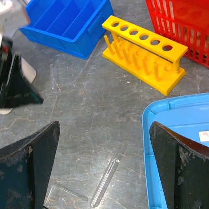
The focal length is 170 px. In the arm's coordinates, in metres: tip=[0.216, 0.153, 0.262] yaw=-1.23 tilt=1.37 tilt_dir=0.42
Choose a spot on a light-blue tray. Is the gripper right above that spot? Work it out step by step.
Light-blue tray: at (194, 118)
Going straight down, the gripper lands at: (144, 162)
Offset right in the image ≈ 0.111 m
Offset up in the image ≈ 0.084 m
Image right, in the arm's axes = (cos(yaw), sin(yaw)) = (cos(-1.23), sin(-1.23)) = (0.334, -0.942)
Image up, in the arm's axes = (-sin(yaw), cos(yaw)) = (0.942, 0.334)
Move = offset right * image right + offset up * image up = 0.111 * (0.334, -0.942) + 0.084 * (0.942, 0.334) = (0.116, -0.077) m
New position = tip + move = (0.216, 0.153) + (0.116, -0.077) = (0.332, 0.076) m
Length of the move = sqrt(0.116^2 + (-0.077)^2) = 0.139 m
Lined up (within 0.02 m)? 0.139 >= 0.02, so no
